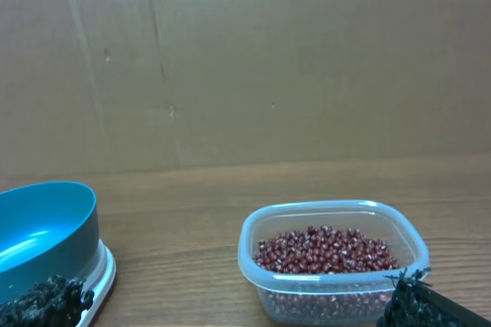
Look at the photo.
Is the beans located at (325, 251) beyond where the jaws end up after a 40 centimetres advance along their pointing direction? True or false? False.
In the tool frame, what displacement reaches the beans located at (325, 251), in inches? You'd move 3.2 inches right, 4.8 inches down and 7.0 inches forward.
